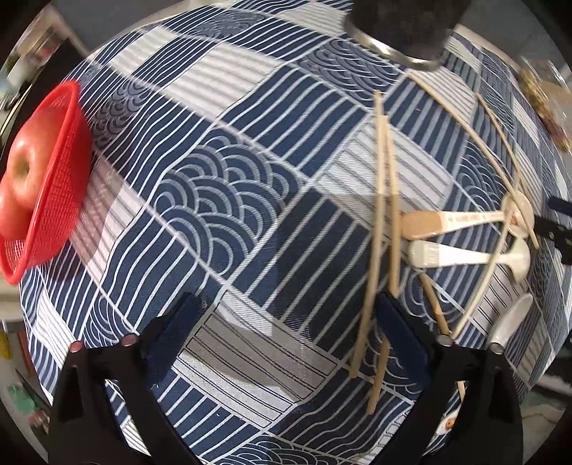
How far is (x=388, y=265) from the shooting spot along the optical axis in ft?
0.364

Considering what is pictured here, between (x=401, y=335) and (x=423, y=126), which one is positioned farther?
(x=423, y=126)

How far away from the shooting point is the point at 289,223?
0.114 metres

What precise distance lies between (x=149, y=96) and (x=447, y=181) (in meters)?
0.235

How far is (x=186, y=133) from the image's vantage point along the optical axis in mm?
122

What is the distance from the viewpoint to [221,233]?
0.113 meters

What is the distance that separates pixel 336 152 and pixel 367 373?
131 mm

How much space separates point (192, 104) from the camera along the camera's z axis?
126 mm

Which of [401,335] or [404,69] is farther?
[404,69]

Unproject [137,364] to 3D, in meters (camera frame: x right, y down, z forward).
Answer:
(-0.051, 0.046, 0.053)

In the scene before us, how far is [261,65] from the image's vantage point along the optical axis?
131 mm

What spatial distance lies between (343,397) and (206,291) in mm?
102

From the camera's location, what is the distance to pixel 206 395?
0.328 feet

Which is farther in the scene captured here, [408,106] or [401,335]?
[408,106]

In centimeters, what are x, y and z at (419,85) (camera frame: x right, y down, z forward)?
(11.5, -12.6, 13.0)

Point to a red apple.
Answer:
[25, 172]

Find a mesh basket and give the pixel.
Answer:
[54,200]

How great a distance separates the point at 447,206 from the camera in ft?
0.378

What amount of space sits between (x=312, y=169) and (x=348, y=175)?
2.1 cm
